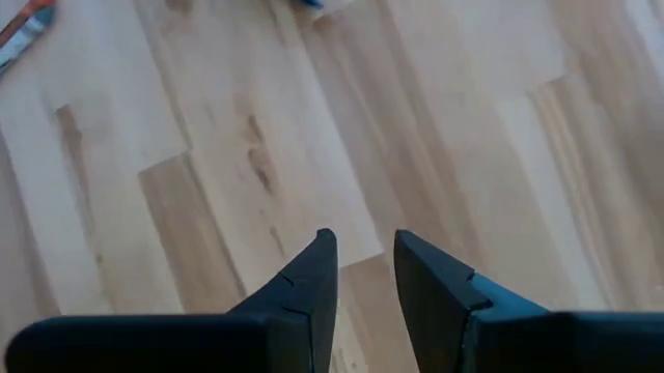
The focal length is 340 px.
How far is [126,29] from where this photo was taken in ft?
0.725

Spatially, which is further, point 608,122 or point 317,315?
point 608,122

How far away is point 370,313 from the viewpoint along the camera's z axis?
0.194 meters

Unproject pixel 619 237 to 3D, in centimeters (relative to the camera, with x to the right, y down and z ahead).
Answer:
(14.8, 2.7, 17.5)

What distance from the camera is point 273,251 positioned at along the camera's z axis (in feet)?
0.669

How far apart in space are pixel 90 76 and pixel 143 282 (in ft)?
0.469

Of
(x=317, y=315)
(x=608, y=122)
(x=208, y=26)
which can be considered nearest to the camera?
(x=317, y=315)

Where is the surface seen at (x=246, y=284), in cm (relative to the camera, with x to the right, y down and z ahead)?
(-5.6, 6.0, 20.6)

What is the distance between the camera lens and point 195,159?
21.2 cm

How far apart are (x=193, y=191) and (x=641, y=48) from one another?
0.866 ft

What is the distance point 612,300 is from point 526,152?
0.293 ft

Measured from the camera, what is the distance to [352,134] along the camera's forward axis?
0.198 metres

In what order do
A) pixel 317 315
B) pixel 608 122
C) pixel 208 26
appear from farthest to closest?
1. pixel 208 26
2. pixel 608 122
3. pixel 317 315

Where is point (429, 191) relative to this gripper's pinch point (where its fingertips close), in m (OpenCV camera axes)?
(0.041, -0.016, 0.081)

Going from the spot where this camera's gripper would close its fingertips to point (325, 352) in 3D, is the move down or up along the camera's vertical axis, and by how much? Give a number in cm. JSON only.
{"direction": "down", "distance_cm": 2.1}

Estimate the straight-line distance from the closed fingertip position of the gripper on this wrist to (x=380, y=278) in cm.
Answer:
9.2

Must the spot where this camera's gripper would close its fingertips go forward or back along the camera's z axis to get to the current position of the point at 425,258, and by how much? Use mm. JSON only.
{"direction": "back", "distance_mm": 26}

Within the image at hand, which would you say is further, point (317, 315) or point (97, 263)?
point (97, 263)

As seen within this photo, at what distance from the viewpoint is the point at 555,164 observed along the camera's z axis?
180 mm

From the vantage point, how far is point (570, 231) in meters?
0.179

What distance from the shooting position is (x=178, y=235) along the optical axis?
214mm

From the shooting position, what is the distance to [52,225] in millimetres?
228

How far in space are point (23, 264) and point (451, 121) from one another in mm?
299

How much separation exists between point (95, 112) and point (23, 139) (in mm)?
60

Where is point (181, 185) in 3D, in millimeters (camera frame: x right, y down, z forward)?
(-100, 0, 214)

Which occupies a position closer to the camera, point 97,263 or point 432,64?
point 432,64
